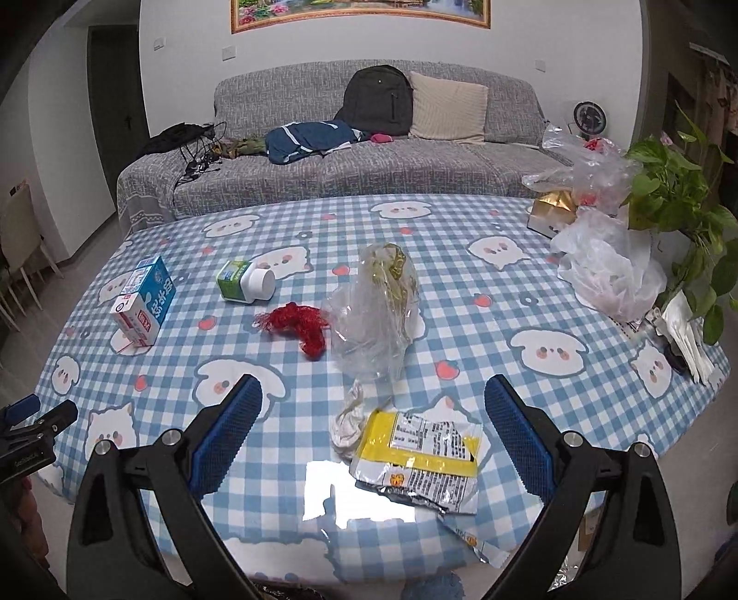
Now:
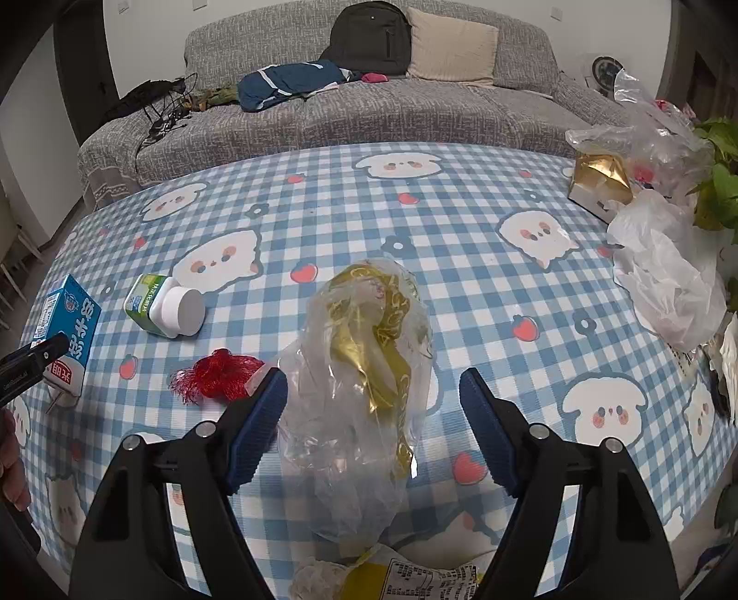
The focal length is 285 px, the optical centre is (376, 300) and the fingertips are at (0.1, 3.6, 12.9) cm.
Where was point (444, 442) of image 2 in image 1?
[429, 354]
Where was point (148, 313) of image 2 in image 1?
[239, 281]
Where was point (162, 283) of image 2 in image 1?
[249, 265]
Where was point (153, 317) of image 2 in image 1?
[242, 284]
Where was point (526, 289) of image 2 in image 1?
[484, 280]
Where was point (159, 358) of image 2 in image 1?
[237, 315]
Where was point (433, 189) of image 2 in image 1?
[424, 225]
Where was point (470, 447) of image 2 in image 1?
[446, 358]
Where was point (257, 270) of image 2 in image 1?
[309, 268]
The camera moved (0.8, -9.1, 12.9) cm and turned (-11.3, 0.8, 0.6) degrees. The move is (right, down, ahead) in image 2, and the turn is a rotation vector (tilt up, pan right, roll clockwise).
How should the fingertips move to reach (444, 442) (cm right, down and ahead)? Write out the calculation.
Match in image 1: (429, 354)
Lens distortion: too large to triangulate
Estimated depth ≈ 15.9 cm
Right of the camera ≈ 4.3 cm
Down from the camera ≈ 8.9 cm
From the fingertips = (right, down, depth) - fingertips = (4.3, 8.9, 15.9) - (0.1, 3.6, 12.9) = (4.2, 5.3, 3.0) cm
Between the fingers? no
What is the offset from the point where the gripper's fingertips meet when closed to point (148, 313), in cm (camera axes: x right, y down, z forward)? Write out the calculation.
Match in image 1: (239, 281)
Lens distortion: too large to triangulate
Estimated depth ≈ 16.5 cm
Right of the camera ≈ -17.3 cm
Down from the camera ≈ 1.0 cm
From the fingertips = (right, down, depth) - fingertips = (-17.3, 1.0, 16.5) - (0.1, 3.6, 12.9) = (-17.4, -2.6, 3.6) cm
Between the fingers? no
